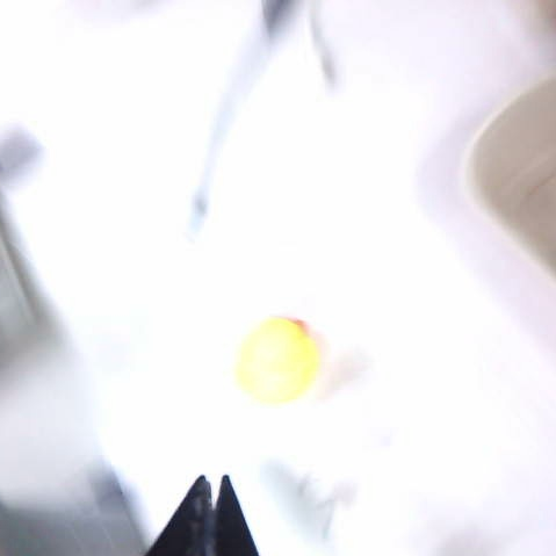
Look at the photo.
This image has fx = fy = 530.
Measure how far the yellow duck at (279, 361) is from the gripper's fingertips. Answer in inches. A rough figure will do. 8
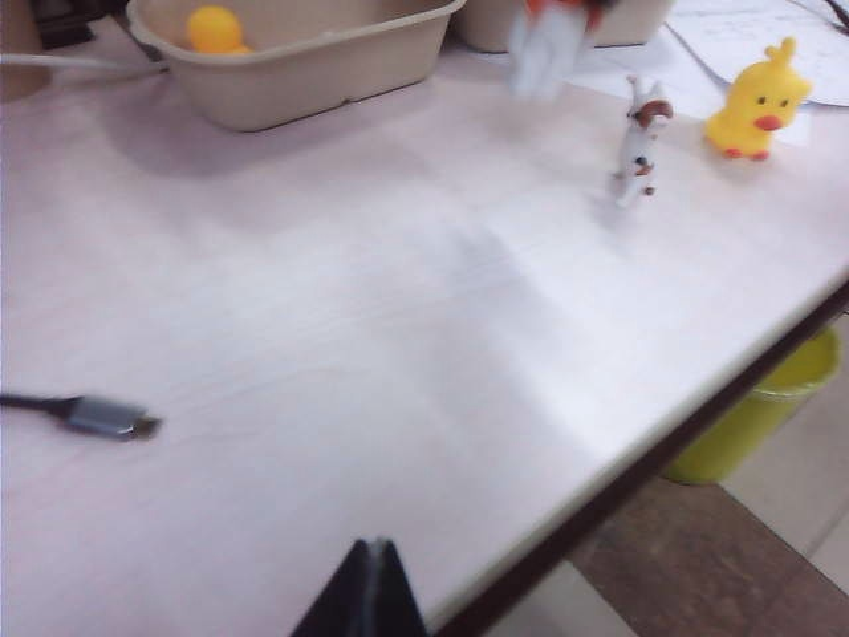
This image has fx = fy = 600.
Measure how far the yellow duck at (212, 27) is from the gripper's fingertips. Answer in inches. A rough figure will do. 13
